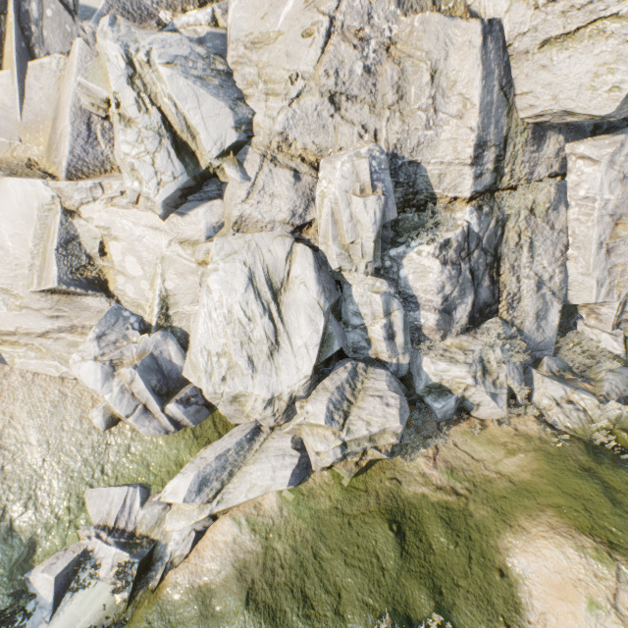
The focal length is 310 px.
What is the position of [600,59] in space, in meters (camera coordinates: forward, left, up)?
(9.36, -8.53, 7.59)

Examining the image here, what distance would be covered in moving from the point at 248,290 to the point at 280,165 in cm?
455

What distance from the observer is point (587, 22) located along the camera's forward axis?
907cm

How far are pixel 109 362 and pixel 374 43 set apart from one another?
14.4 m

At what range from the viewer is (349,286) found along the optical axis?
11516 mm

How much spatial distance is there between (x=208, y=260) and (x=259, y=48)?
7564 mm

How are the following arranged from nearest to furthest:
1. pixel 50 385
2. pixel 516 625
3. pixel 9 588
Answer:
pixel 516 625 < pixel 9 588 < pixel 50 385

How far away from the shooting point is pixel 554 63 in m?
9.97

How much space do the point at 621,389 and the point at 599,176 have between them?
7.82 metres

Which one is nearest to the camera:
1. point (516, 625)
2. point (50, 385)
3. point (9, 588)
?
point (516, 625)

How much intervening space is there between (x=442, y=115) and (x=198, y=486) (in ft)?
48.3

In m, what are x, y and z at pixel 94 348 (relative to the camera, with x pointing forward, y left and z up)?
(11.50, 8.03, -1.28)

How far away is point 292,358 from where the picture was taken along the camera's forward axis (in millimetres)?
10477

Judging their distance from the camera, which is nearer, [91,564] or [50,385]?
[91,564]

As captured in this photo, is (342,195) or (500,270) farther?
(500,270)

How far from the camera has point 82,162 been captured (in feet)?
37.5

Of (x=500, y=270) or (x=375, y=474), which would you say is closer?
(x=375, y=474)

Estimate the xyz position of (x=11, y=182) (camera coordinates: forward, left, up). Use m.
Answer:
(11.32, 10.91, 4.76)

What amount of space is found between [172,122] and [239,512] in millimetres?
12982

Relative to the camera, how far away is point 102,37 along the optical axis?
413 inches

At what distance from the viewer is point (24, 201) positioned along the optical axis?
11406 millimetres

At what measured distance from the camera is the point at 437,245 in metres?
11.1

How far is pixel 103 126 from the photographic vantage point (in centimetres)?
1146
